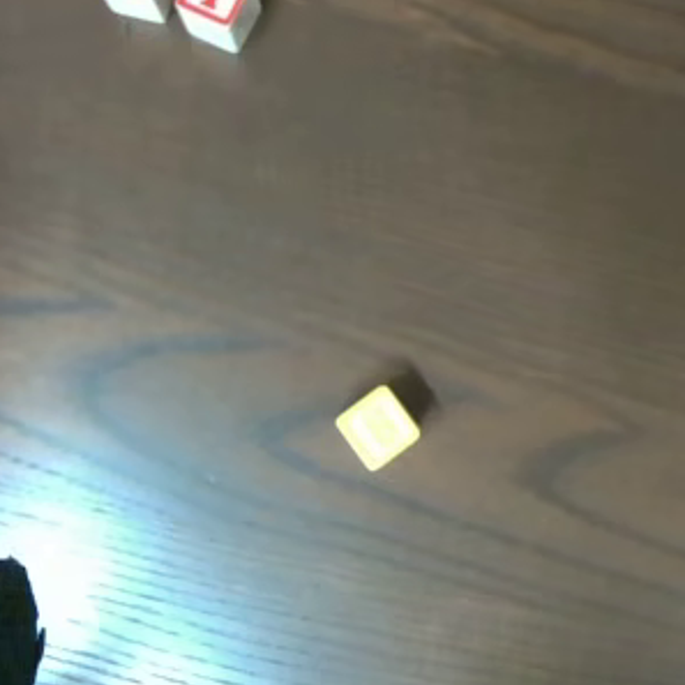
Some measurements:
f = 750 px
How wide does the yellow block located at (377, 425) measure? 29 mm
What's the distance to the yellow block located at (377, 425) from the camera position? Roughly 353 mm from the viewpoint.
